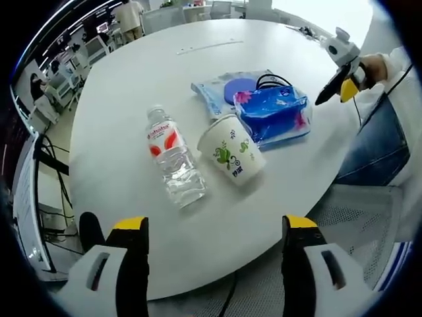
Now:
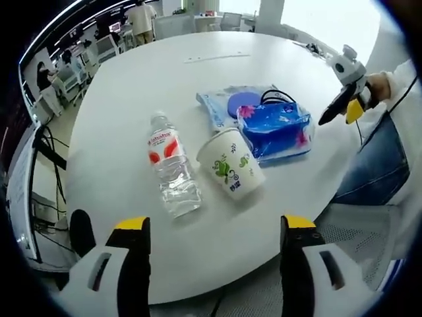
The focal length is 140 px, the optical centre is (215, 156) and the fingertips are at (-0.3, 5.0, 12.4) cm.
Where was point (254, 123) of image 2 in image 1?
[252, 108]
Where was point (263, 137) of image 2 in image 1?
[261, 121]
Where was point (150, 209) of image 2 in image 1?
[154, 202]
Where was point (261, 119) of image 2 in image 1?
[258, 104]
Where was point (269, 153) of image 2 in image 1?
[268, 137]
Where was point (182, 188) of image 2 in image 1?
[185, 178]
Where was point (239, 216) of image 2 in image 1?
[243, 201]
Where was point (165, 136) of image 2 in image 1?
[164, 128]
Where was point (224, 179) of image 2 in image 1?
[226, 166]
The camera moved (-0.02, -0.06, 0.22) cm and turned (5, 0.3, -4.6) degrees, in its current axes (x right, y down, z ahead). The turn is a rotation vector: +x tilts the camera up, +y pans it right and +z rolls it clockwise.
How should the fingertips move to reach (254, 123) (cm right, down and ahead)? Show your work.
Match in image 1: (252, 108)
Lens distortion: small
Corrected for the turn = (252, 108) rotated by (-5, -0.3, 4.6) degrees = (253, 124)
Disparity in x = 253 − 254 = -1 px, too small to triangulate
Depth ≈ 23.4 cm
Right of the camera ≈ 6.9 cm
Down from the camera ≈ -5.9 cm
Offset = (right, down, depth) − fingertips = (6.9, -5.9, 23.4) − (-0.3, 5.0, 12.4) = (7.2, -10.9, 11.0) cm
Between the fingers? no
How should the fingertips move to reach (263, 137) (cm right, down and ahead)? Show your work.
Match in image 1: (261, 121)
Lens distortion: small
Corrected for the turn = (261, 121) rotated by (-5, -0.3, 4.6) degrees = (262, 137)
Disparity in x = 262 − 263 = -1 px, too small to triangulate
Depth ≈ 21.7 cm
Right of the camera ≈ 7.8 cm
Down from the camera ≈ -3.1 cm
Offset = (right, down, depth) − fingertips = (7.8, -3.1, 21.7) − (-0.3, 5.0, 12.4) = (8.1, -8.1, 9.3) cm
Between the fingers? no
